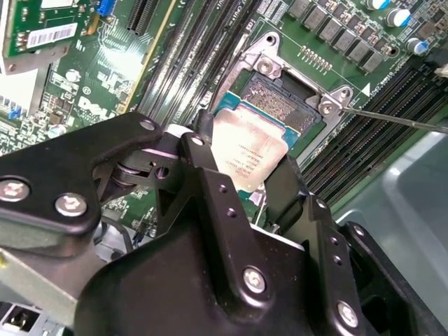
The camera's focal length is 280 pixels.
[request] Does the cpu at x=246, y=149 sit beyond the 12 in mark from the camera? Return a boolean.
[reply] false
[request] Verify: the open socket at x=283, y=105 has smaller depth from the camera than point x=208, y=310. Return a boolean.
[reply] false
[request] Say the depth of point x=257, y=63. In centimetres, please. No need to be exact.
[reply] 16 cm
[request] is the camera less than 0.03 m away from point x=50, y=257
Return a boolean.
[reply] false
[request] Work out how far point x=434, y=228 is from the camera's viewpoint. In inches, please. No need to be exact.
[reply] 6 in
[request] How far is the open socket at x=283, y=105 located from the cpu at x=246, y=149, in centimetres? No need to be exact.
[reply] 4 cm
